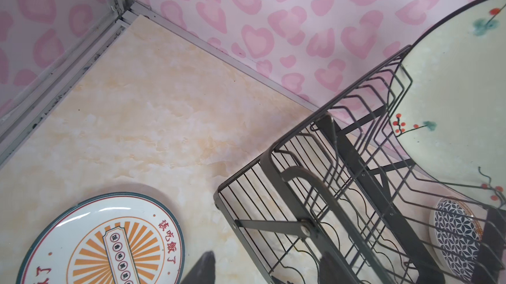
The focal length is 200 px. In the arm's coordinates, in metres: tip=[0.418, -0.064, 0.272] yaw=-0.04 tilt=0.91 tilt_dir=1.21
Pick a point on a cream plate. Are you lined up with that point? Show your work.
Cream plate: at (103, 264)
Going straight down, the gripper lands at: (206, 242)
Error right in the image ≈ -0.132 m
Error up in the image ≈ -0.023 m
Image right, in the arm's axes = (cos(yaw), sin(yaw)) = (cos(-0.04), sin(-0.04)) = (0.999, -0.040)
Image up, in the arm's axes = (-sin(yaw), cos(yaw)) = (0.040, 0.999)
Move = error right × image right + error up × image up = -0.132 × (0.999, -0.040) + (-0.023) × (0.040, 0.999) = (-0.133, -0.018) m
Target = tip + move = (0.418, -0.064) + (-0.133, -0.018) = (0.285, -0.082) m
Distance to move = √((-0.133)² + (-0.018)²) = 0.134 m
Lined up (within 0.02 m)? 0.134 ≥ 0.02, so no
